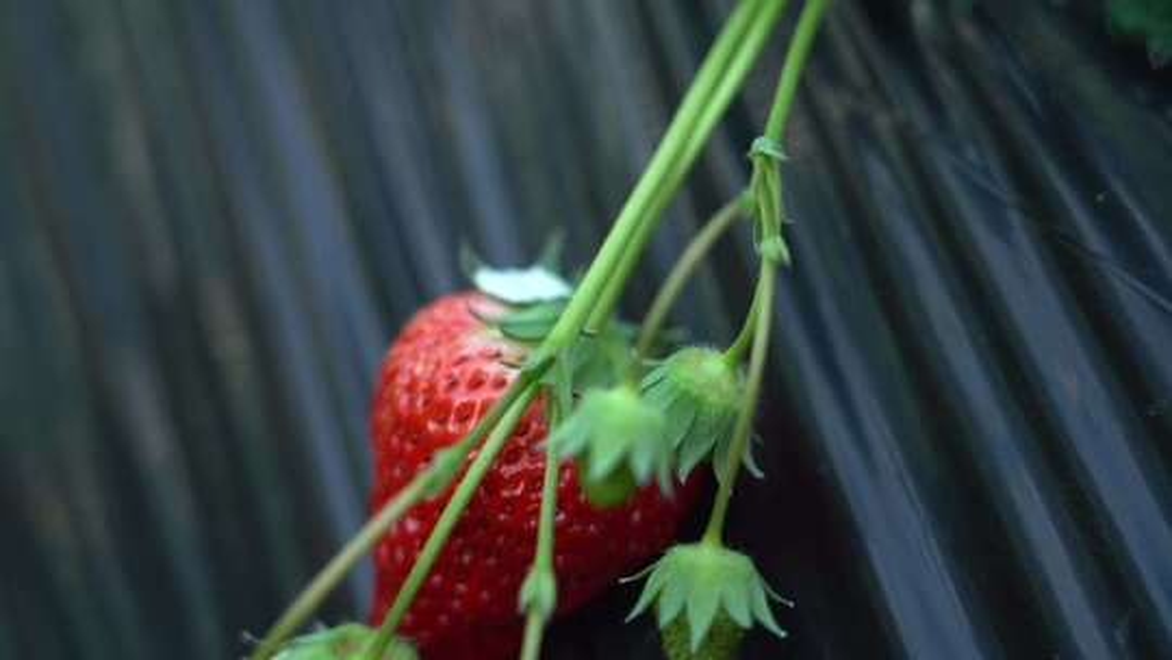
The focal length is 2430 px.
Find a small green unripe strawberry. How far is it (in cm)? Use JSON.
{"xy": [697, 404], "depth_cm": 28.7}
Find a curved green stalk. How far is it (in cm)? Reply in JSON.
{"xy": [747, 407], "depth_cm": 27.2}
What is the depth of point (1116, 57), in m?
0.330
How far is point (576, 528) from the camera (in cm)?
30.9
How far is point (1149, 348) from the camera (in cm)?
30.5
